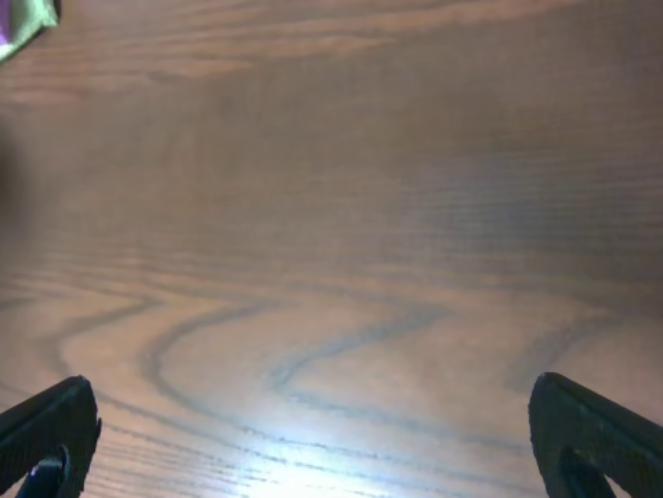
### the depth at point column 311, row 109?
Close to 31.1 cm.

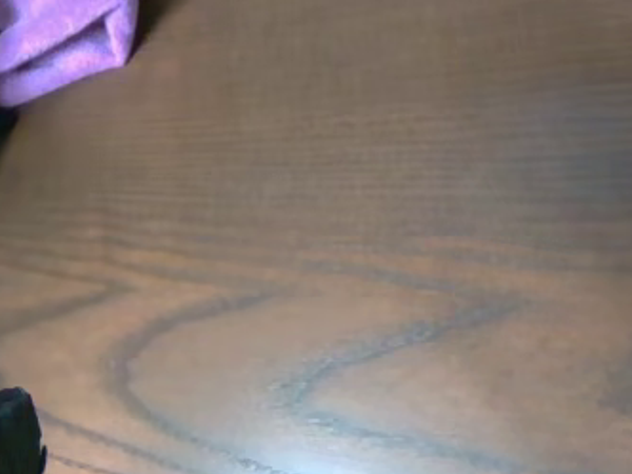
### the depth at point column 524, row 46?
Close to 27.0 cm.

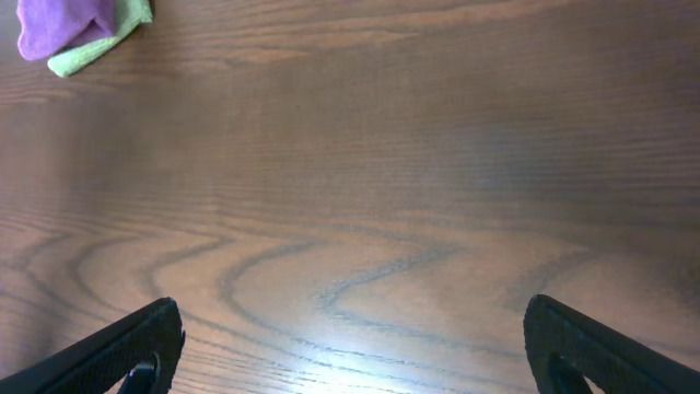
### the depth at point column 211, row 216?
Close to 33.5 cm.

